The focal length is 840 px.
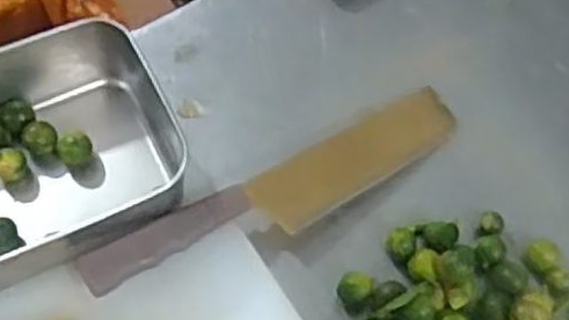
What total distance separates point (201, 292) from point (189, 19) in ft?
0.797

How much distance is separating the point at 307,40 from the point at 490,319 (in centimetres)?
26.5

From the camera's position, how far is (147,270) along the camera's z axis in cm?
54.7

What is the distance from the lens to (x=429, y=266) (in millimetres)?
574

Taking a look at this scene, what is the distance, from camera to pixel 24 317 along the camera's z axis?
548mm

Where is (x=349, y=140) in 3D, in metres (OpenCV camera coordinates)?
(0.047, -0.014, 0.614)

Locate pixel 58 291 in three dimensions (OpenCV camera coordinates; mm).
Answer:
(-151, 88, 548)

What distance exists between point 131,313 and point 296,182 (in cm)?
14.9

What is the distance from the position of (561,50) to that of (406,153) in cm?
17.3

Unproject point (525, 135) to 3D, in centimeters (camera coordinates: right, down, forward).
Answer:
(18.6, -1.9, 65.7)

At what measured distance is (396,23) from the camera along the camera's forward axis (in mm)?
692

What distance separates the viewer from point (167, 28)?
682mm

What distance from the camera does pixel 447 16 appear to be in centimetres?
69.6

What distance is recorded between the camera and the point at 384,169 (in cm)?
61.2

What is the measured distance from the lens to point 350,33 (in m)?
0.689

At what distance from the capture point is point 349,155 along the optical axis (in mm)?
609

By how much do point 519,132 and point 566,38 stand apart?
10.2 cm
